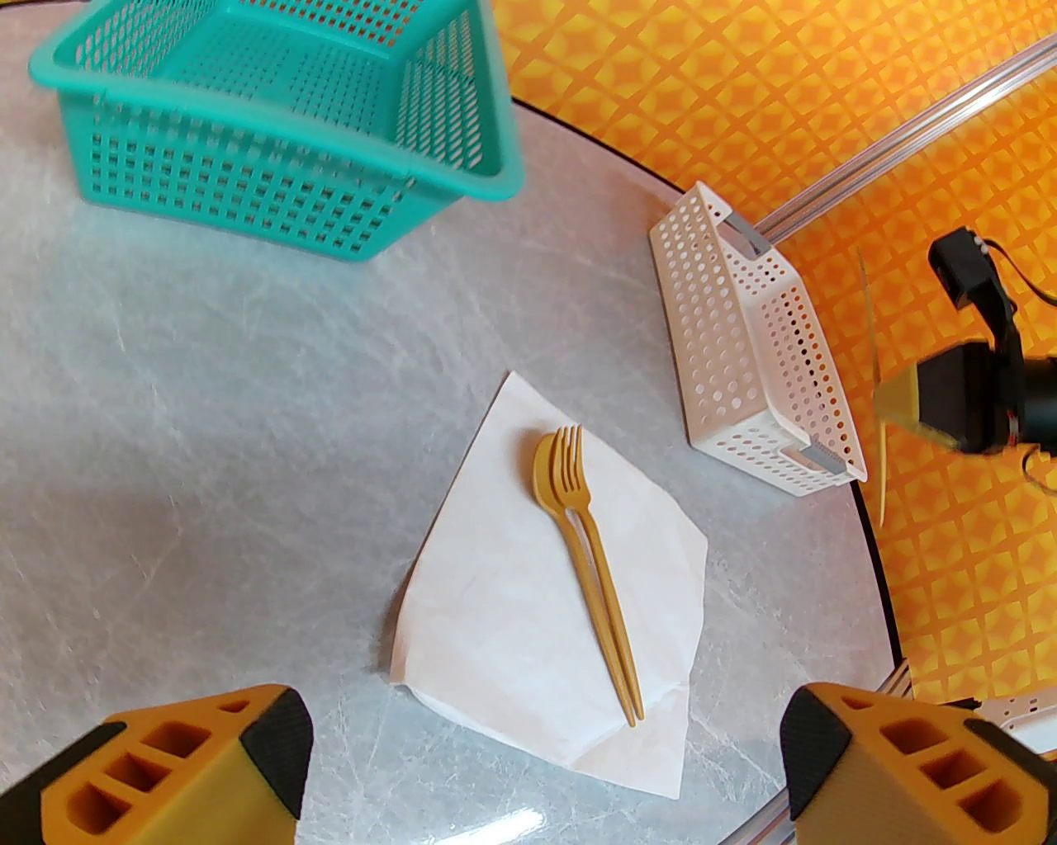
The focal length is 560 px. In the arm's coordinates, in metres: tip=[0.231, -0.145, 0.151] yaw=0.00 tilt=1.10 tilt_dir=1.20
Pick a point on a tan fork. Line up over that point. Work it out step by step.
Tan fork: pixel (571, 478)
Spot straight below the gripper: (297, 696)
Offset right in the image: about 0.134 m
Offset up in the image: about 0.129 m
Image right, in the arm's axes = (cos(yaw), sin(yaw)) = (cos(0.00), sin(0.00)) = (1.000, 0.000)
Image up, in the arm's axes = (-sin(yaw), cos(yaw)) = (0.000, 1.000)
Move = offset right * image right + offset up * image up = 0.134 * (1.000, 0.000) + 0.129 * (0.000, 1.000) = (0.134, 0.129) m
Target = tip + move = (0.231, -0.145) + (0.134, 0.129) = (0.365, -0.016) m
Distance to move = sqrt(0.134^2 + 0.129^2) = 0.186 m
Lined up to begin with (within 0.02 m)? 0.186 >= 0.02, so no
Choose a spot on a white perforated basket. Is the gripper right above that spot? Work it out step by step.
White perforated basket: pixel (743, 347)
Spot straight below the gripper: (297, 696)
Offset right in the image: about 0.272 m
Offset up in the image: about 0.254 m
Image right, in the arm's axes = (cos(yaw), sin(yaw)) = (cos(0.00), sin(0.00)) = (1.000, 0.000)
Image up, in the arm's axes = (-sin(yaw), cos(yaw)) = (0.000, 1.000)
Move = offset right * image right + offset up * image up = 0.272 * (1.000, 0.000) + 0.254 * (0.000, 1.000) = (0.272, 0.254) m
Target = tip + move = (0.231, -0.145) + (0.272, 0.254) = (0.503, 0.109) m
Distance to move = sqrt(0.272^2 + 0.254^2) = 0.372 m
Lined up (within 0.02 m)? 0.372 >= 0.02, so no
